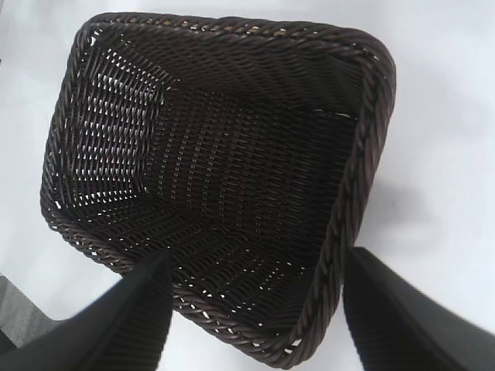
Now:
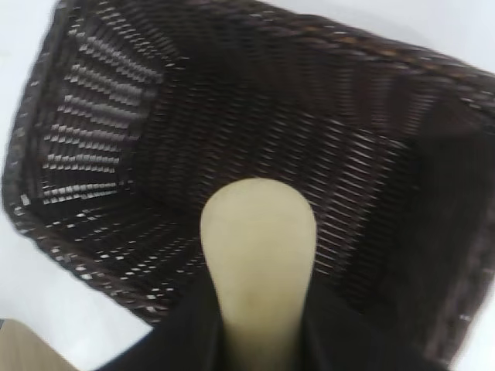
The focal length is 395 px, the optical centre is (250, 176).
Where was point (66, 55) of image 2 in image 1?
[79, 89]
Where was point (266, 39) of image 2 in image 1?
[204, 45]
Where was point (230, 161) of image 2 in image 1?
[216, 157]
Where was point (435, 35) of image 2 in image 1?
[373, 18]
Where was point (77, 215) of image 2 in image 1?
[97, 214]
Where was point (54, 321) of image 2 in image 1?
hidden
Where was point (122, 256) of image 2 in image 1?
[123, 238]
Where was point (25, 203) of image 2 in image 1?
[58, 207]
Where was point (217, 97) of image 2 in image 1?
[204, 107]
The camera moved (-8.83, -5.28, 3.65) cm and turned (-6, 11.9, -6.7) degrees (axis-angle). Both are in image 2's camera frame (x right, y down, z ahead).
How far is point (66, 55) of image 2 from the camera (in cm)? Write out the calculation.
Match in image 1: (79, 89)
Lens distortion: small
Without the rotation = (79, 89) rotated by (6, -11.9, 6.7) degrees = (-22, 2)
Shift in x = -22 - 66 = -88 px
Pixels from centre = -22 - 250 = -272 px
Depth = (focal length * move right - pixels from centre * move ahead) / shift = (395 * (-8.83) - (-272) * 3.65) / (-88) = (-3487.85 - (-992.8)) / (-88) = -2495.05 / (-88) = 28.4 cm
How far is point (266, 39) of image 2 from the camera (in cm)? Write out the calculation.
Match in image 1: (204, 45)
Lens distortion: small
Without the rotation = (204, 45) rotated by (6, -11.9, 6.7) degrees = (134, -20)
Shift in x = 134 - 266 = -132 px
Pixels from centre = 134 - 250 = -116 px
Depth = (focal length * move right - pixels from centre * move ahead) / shift = (395 * (-8.83) - (-116) * 3.65) / (-132) = (-3487.85 - (-423.4)) / (-132) = -3064.45 / (-132) = 23.2 cm
